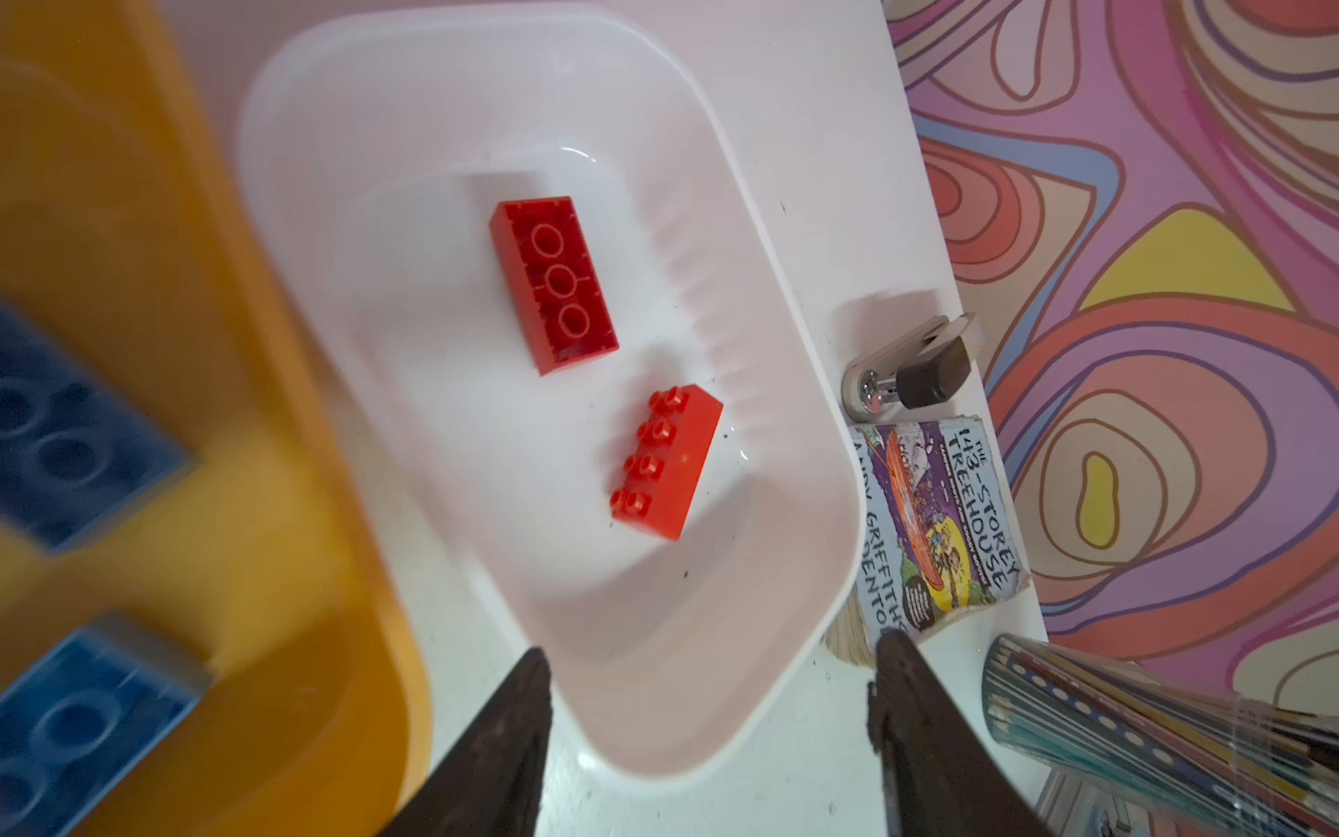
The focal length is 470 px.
**If someone at the camera is told to take the leftmost of the two, which do they pick, the blue brick at [118, 455] or the glossy red rectangular plastic brick at [537, 231]?**
The blue brick.

**If the photo is revealed on screen with an upward wipe, which of the blue brick at [118, 455] or the glossy red rectangular plastic brick at [537, 231] shows up first?**
The blue brick.

**Setting something down next to the glossy red rectangular plastic brick at [537, 231] but not between the glossy red rectangular plastic brick at [537, 231] and the blue brick at [118, 455], which side of the glossy red rectangular plastic brick at [537, 231] should it go, right or left?**
Right.

**Should the photographer's focus distance for the blue brick at [118, 455] be set farther or nearer compared with that for the glossy red rectangular plastic brick at [537, 231]?**
Nearer.

**Were both items moved onto the same ray from the camera without changing their distances, which would be the occluded one, the blue brick at [118, 455] or the glossy red rectangular plastic brick at [537, 231]?**
The glossy red rectangular plastic brick.

**Scrolling through this picture from its upper end, which of the blue brick at [118, 455] or the glossy red rectangular plastic brick at [537, 231] do you come across first?**
The glossy red rectangular plastic brick.

